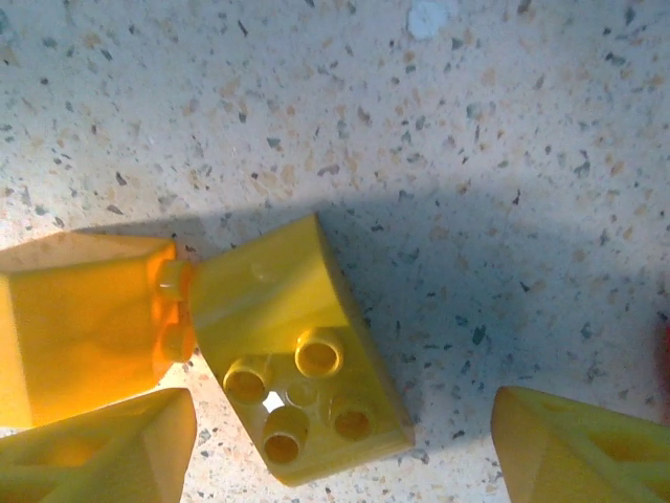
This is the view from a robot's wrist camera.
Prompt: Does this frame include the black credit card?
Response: Nope.

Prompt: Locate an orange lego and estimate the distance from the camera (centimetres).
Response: <85, 326>, 8cm

